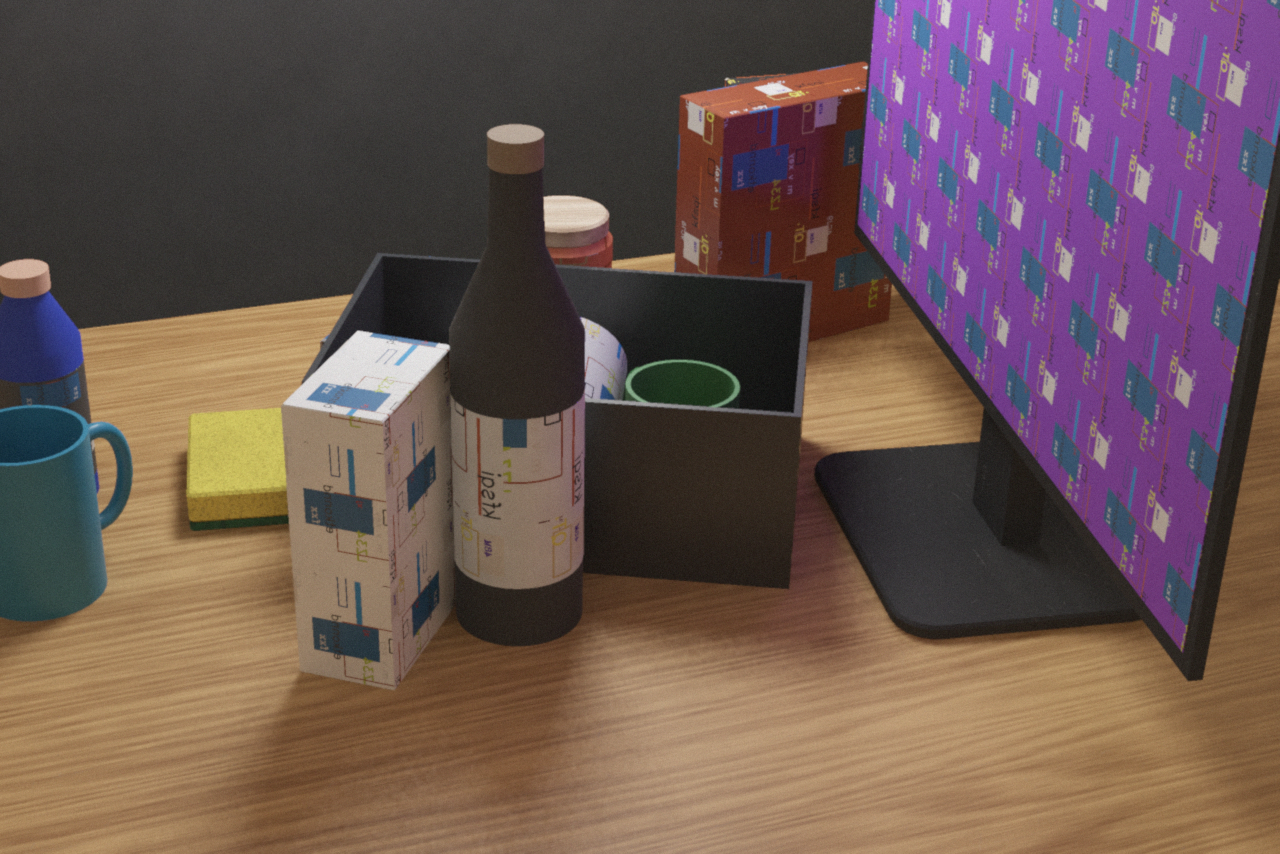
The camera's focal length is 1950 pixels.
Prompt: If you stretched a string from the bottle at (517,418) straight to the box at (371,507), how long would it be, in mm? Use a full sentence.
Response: Taking depth into account, the bottle at (517,418) and the box at (371,507) are 94 mm apart.

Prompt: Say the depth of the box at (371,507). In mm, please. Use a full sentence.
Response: Seen from the camera, the box at (371,507) lies at a depth of 1044 mm.

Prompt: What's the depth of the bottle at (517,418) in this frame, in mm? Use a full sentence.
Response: Measured from the camera, the bottle at (517,418) is 1069 mm away.

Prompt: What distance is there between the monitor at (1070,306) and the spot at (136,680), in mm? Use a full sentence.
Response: The real-world distance between the monitor at (1070,306) and the spot at (136,680) is approximately 563 mm.

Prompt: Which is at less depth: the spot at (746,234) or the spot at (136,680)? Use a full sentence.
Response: Of the spot at (746,234) and the spot at (136,680), the lower depth value goes to the spot at (136,680).

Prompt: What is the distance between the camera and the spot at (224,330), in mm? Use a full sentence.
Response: In this image, the depth of the spot at (224,330) is roughly 1510 mm.

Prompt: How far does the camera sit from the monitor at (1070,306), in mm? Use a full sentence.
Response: The monitor at (1070,306) has a depth from the camera of 1073 mm.

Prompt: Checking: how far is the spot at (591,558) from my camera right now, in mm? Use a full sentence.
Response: Along the camera's viewing axis, the spot at (591,558) is 1206 mm out.

